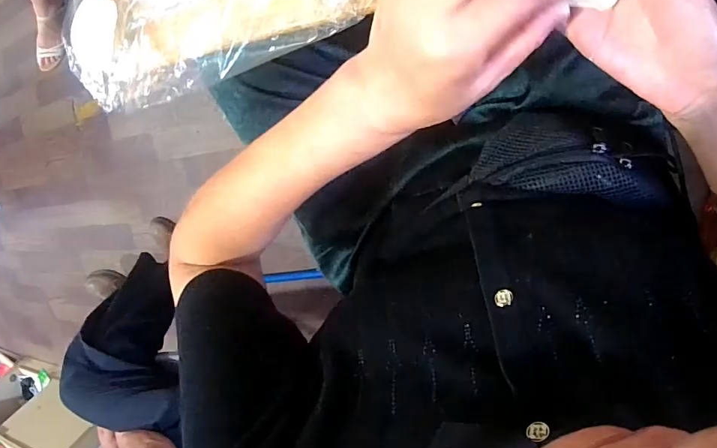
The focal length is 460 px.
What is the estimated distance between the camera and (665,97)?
0.685ft

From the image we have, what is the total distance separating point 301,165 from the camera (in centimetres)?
29.9

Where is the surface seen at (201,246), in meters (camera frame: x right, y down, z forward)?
(-0.123, 0.019, 0.348)

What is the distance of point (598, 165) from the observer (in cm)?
32.5

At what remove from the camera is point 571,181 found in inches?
12.81

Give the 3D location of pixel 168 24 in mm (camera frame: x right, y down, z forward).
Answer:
(-183, -180, 378)

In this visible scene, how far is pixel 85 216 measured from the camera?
1.396 meters

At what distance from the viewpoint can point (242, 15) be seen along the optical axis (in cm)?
35.4

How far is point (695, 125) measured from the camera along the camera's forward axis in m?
0.217

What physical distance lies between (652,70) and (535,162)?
14.3 centimetres

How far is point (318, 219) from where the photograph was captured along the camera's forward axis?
0.516 m

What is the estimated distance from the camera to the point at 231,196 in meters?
0.332

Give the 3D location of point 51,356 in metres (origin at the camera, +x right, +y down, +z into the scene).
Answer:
(-1.676, 0.771, 2.040)
